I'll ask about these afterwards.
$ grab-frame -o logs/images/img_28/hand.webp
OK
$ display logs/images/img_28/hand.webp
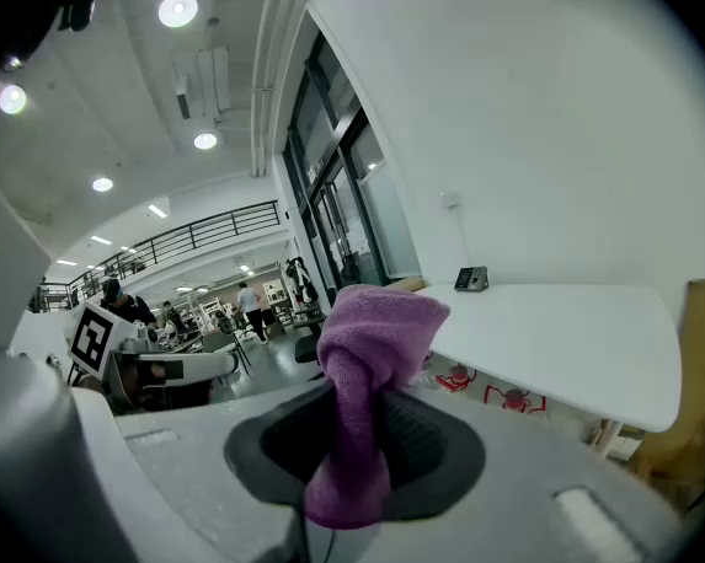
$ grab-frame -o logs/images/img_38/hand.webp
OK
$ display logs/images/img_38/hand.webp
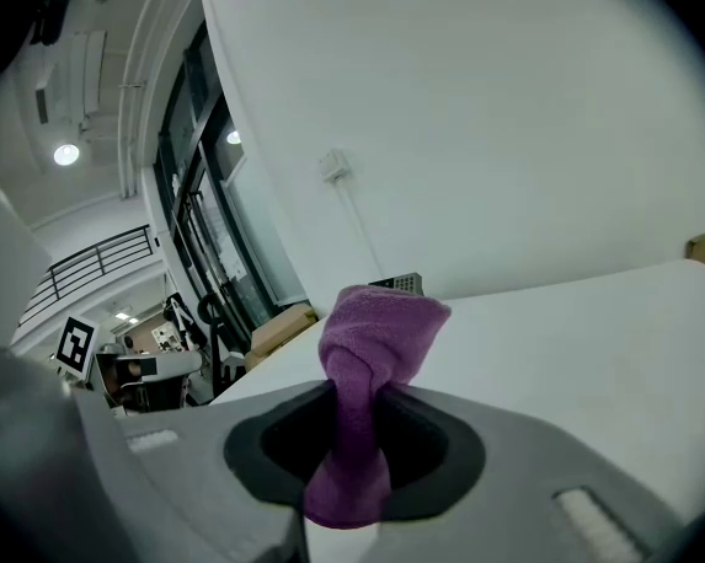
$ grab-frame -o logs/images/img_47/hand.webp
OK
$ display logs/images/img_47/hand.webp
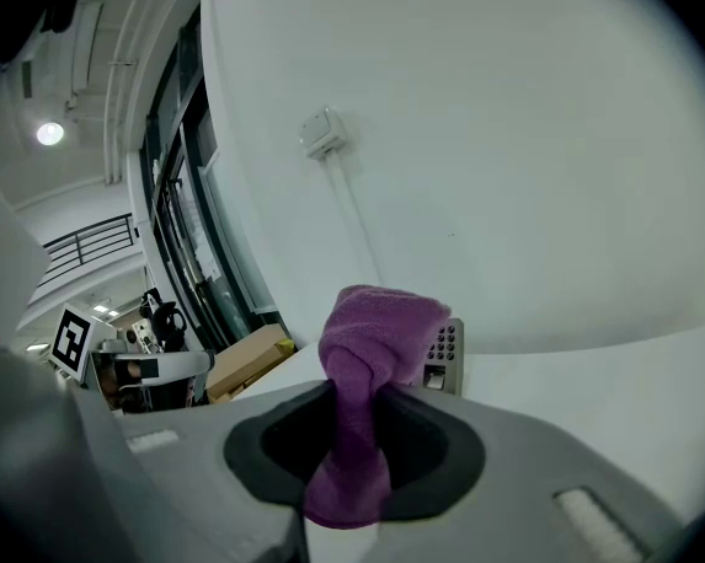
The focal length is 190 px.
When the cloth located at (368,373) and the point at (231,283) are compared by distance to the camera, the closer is the cloth located at (368,373).
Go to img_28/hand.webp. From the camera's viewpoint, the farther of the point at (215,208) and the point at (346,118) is the point at (215,208).
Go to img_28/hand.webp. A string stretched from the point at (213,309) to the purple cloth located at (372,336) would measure 6.08 m.
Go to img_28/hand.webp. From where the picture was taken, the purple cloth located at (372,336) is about 0.09 m away.
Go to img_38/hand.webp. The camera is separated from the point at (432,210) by 0.48 m.
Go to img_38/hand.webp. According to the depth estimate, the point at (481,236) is 0.43 m from the camera.
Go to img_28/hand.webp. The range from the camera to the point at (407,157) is 1.13 m.
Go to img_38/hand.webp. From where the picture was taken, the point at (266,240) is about 1.47 m away.
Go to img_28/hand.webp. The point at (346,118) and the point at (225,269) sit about 4.93 m from each other.
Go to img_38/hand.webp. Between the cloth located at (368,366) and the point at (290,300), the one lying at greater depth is the point at (290,300).
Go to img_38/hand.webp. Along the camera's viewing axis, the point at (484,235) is 0.42 m out.
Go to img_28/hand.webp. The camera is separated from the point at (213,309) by 4.60 m.
